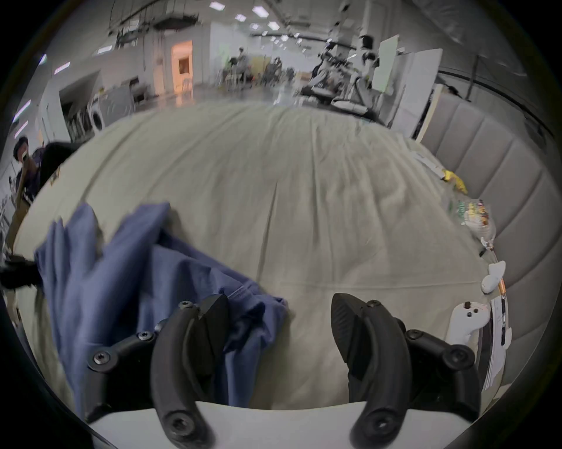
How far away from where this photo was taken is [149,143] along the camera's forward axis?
0.293 meters

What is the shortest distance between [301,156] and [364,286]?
0.235 m

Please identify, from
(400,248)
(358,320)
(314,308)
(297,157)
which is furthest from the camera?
(297,157)

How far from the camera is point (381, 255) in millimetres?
176

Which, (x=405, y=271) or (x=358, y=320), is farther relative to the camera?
(x=405, y=271)

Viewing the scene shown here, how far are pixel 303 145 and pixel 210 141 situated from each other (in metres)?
0.194

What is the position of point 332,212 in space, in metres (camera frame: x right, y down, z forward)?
(0.066, -0.016, 0.208)

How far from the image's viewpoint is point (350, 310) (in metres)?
0.101

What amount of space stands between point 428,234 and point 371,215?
12.0 cm

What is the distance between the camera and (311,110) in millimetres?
511

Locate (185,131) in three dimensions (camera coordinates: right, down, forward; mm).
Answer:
(-241, -234, 329)

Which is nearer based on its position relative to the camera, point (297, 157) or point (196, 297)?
point (196, 297)

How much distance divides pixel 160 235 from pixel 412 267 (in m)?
0.348

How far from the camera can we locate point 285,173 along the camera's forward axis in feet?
0.809

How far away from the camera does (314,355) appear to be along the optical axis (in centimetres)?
11.0

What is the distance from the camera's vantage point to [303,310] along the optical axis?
0.135m

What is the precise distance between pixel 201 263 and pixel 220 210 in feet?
0.218

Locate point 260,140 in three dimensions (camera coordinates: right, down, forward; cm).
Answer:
(-4.3, -17.1, 30.9)

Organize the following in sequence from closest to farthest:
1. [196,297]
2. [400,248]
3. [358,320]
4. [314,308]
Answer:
[358,320] → [314,308] → [196,297] → [400,248]

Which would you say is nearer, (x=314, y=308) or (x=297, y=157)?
(x=314, y=308)

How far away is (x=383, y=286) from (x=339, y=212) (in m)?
0.108

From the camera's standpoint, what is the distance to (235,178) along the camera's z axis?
0.228 meters

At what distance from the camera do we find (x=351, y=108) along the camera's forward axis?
73.40 inches
